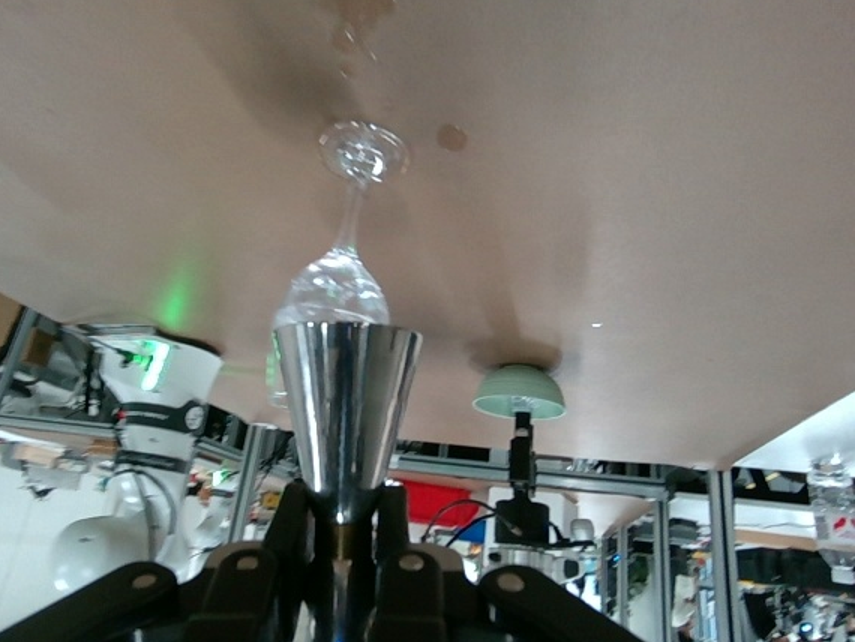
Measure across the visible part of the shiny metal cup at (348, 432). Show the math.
Real size: about 4.8 cm
Edge pixels: (348, 323), (348, 522)
Size in pixels = 522 - 323 = 199 px
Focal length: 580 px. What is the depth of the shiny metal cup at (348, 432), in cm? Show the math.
Depth = focal length * real size / size in pixels = 580 * 4.8 / 199 = 14.0 cm
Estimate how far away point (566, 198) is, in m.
0.454
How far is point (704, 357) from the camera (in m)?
0.722
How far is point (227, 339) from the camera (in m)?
0.930
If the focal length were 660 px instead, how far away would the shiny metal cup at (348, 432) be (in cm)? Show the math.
Depth = focal length * real size / size in pixels = 660 * 4.8 / 199 = 15.9 cm
